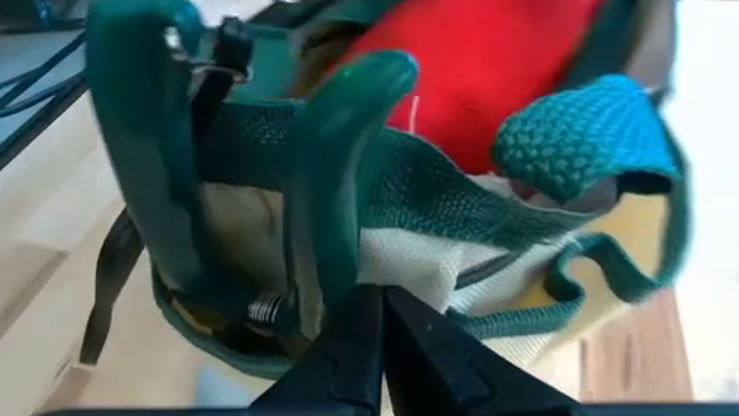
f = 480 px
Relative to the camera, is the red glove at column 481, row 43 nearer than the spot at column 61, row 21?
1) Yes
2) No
1) Yes

